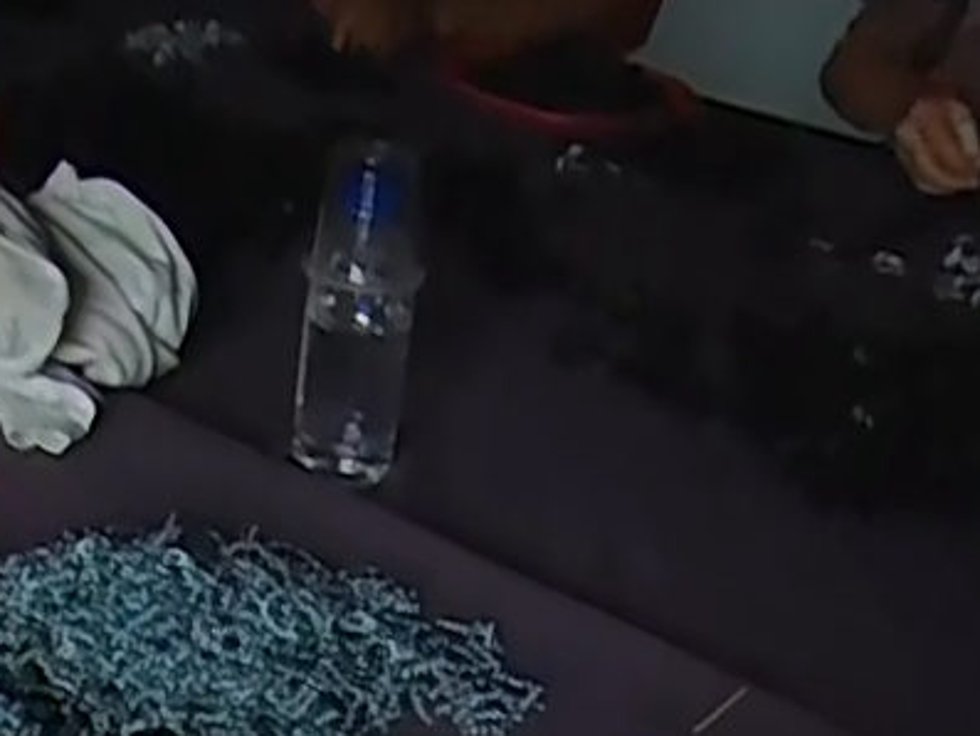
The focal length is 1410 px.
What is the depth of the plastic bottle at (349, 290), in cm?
75.3
